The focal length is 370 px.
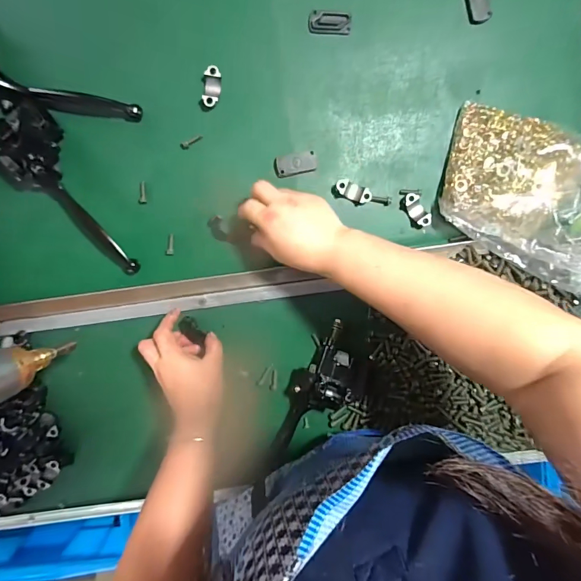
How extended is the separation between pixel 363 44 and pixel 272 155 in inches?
6.89

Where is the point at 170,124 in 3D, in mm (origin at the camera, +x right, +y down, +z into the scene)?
(-144, -200, 433)

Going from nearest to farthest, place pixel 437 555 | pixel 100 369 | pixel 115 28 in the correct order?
pixel 437 555 → pixel 115 28 → pixel 100 369

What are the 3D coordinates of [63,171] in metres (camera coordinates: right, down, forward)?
(-0.271, -0.143, 0.437)

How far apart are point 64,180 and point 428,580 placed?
1.619 ft

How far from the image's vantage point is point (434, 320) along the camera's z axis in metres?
0.30

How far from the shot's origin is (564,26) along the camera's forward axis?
40.8cm

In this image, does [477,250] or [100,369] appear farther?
[100,369]

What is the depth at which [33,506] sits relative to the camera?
52.0 centimetres

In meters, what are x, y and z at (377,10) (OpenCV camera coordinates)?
(0.106, -0.343, 0.428)

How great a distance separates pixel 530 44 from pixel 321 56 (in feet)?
0.81

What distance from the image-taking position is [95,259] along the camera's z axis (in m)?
0.46

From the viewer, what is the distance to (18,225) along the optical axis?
1.511 ft

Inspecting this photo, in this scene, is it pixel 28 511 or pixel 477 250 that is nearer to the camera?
pixel 477 250

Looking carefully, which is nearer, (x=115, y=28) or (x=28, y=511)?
(x=115, y=28)

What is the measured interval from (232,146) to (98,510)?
0.53 m

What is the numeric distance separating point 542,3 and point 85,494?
2.763 feet

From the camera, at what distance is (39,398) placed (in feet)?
1.64

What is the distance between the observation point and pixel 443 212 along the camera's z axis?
435 mm

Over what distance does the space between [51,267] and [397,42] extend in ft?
1.67

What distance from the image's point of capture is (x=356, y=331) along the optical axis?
0.48m

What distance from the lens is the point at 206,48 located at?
1.377ft

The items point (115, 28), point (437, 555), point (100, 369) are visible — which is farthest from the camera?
point (100, 369)
